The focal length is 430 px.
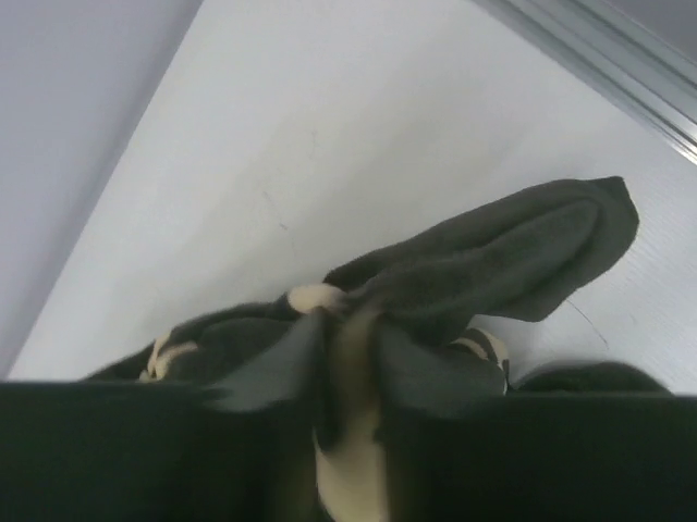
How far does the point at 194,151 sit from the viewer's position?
555 millimetres

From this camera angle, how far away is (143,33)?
0.539 m

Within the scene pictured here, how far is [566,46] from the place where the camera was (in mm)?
365

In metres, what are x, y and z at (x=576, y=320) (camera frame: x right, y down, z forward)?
(0.189, 0.045, 0.352)

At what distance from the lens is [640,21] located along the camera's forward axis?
0.333 m

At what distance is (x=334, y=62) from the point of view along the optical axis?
0.456m

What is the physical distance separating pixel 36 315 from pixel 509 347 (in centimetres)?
79.8

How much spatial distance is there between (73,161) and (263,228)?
1.132 ft

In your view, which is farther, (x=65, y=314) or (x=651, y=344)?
(x=65, y=314)

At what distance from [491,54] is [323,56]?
181 mm

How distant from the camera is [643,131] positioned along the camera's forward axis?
1.094 ft

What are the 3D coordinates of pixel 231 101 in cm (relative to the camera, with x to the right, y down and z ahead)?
(-14.7, -20.5, 52.5)

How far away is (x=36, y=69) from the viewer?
1.625 ft

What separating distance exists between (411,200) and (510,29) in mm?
172

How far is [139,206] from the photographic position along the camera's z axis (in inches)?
23.94

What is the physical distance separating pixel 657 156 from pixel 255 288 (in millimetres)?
407

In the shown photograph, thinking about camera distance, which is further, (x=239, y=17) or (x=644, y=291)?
(x=239, y=17)

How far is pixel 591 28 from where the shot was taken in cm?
35.6

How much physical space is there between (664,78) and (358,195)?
27.1cm

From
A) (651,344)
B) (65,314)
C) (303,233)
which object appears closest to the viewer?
(651,344)

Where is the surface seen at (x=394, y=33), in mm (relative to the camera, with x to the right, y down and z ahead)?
(45, -236, 425)

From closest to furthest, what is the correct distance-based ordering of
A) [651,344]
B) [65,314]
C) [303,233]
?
1. [651,344]
2. [303,233]
3. [65,314]

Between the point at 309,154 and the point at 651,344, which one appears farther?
the point at 309,154
